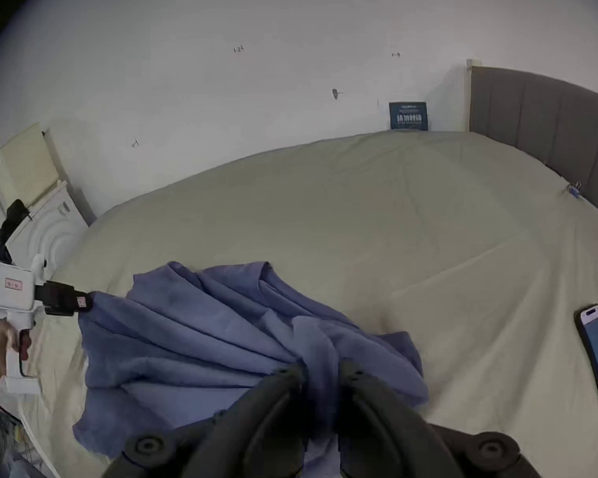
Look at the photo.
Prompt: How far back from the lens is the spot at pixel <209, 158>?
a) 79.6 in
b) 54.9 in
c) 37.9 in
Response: c) 37.9 in

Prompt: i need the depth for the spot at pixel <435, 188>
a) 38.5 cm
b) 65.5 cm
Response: a) 38.5 cm

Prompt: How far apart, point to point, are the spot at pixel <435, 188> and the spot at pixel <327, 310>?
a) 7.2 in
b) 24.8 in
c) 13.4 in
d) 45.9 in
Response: c) 13.4 in

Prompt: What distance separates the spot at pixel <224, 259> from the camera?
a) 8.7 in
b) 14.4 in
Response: b) 14.4 in

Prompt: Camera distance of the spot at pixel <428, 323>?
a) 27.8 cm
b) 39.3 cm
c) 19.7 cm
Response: c) 19.7 cm

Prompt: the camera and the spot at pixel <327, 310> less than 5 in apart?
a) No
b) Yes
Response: a) No

